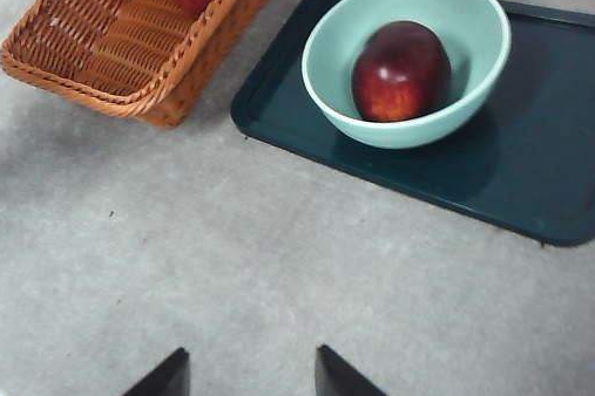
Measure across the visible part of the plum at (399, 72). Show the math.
Actual size: about 5.8 cm
Opposite edges: (353, 72), (450, 72)
Size in the image = 450 - 353 = 97 px
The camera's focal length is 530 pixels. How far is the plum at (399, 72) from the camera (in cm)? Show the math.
Distance = focal length * actual size / size in the image = 530 * 5.8 / 97 = 31.7 cm
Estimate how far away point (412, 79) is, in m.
0.314
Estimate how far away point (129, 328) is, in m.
0.366
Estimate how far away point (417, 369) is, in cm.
29.5
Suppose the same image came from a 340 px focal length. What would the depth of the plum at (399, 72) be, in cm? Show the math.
Distance = focal length * actual size / size in the image = 340 * 5.8 / 97 = 20.3 cm
